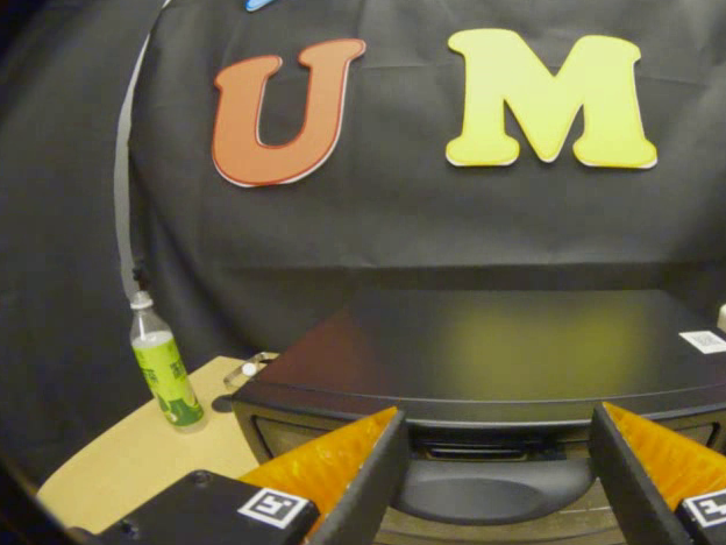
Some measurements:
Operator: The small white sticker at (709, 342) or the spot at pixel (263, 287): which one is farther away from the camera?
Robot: spot at pixel (263, 287)
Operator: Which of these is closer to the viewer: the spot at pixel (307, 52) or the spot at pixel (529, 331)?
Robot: spot at pixel (529, 331)
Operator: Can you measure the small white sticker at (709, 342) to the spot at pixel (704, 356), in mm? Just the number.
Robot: 25
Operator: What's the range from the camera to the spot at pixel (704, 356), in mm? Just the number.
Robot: 149
